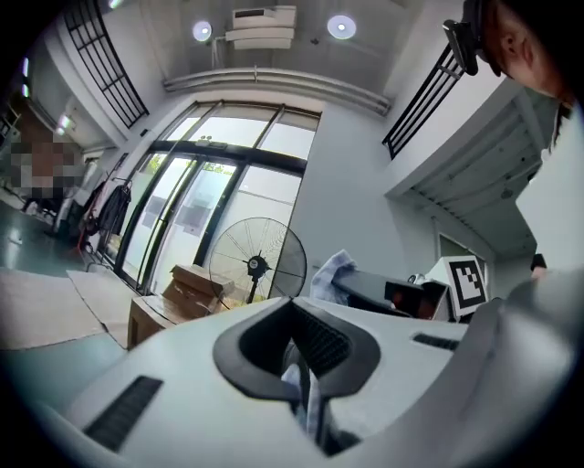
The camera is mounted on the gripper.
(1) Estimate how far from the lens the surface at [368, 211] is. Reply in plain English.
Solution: 1.61 metres from the camera.
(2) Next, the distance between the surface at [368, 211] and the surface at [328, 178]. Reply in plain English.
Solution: My estimate is 0.65 metres.
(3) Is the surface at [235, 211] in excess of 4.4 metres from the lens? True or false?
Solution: False.
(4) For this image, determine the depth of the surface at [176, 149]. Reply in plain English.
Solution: About 1.95 metres.
